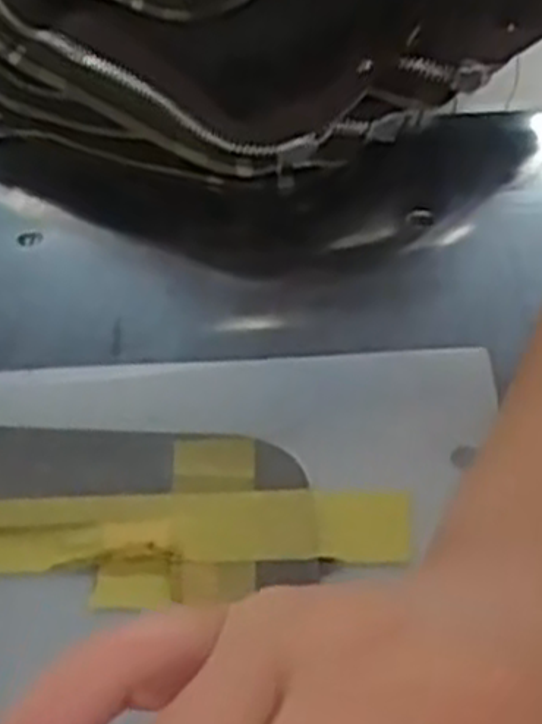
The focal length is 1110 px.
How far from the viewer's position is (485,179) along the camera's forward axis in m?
0.455

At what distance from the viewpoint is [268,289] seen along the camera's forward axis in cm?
44.8

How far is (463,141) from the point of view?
0.455 m

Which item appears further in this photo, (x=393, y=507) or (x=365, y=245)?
(x=365, y=245)

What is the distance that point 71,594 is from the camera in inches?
12.13

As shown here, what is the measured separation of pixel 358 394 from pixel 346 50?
0.131 metres

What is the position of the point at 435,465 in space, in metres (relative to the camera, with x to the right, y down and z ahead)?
(0.050, 0.031, 0.336)

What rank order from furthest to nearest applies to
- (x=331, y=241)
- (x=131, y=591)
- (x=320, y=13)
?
(x=331, y=241) > (x=320, y=13) > (x=131, y=591)

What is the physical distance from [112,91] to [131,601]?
210 mm

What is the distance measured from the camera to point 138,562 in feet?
1.023

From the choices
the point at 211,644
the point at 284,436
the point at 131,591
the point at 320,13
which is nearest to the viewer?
the point at 211,644

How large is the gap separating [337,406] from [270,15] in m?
0.150

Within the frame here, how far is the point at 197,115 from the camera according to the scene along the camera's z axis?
15.76 inches

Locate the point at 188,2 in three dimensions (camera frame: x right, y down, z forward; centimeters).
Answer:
(-3.0, -13.2, 40.2)

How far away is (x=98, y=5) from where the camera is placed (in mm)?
432

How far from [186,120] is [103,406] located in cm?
11.8

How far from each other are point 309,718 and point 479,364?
0.214 metres

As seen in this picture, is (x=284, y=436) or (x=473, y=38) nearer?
(x=284, y=436)

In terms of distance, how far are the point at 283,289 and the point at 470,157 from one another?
0.095m

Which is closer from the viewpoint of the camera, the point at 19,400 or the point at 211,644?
the point at 211,644

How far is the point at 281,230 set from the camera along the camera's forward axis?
44.5 centimetres

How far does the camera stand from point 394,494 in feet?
1.078

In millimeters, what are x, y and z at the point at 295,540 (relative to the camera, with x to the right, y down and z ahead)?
(7, 50, 313)
